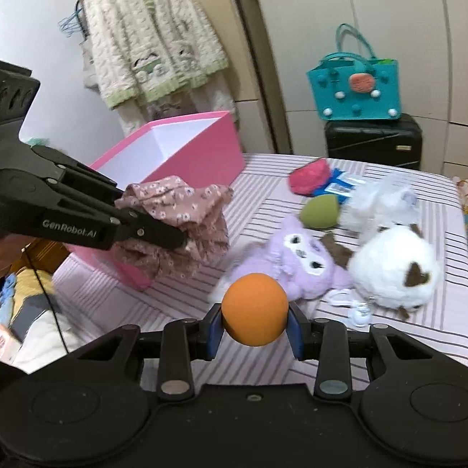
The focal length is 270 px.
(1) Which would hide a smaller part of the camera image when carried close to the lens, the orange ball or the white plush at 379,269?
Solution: the orange ball
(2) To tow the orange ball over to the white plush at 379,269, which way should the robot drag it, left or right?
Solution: right
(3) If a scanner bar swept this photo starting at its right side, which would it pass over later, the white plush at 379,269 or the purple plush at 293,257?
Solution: the purple plush
